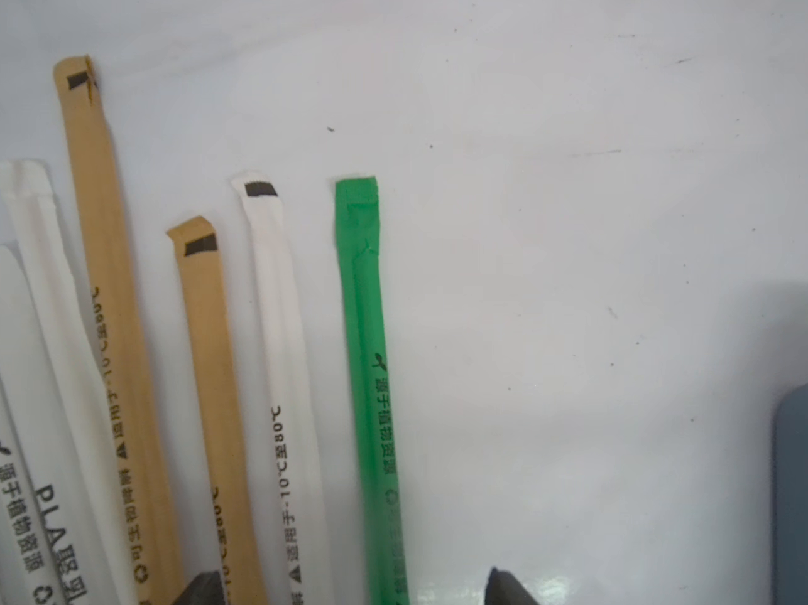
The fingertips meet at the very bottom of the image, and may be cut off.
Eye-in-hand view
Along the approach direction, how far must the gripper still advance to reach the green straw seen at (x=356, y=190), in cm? 8.5 centimetres from the fingertips.
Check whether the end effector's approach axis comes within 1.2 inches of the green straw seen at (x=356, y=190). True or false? False.
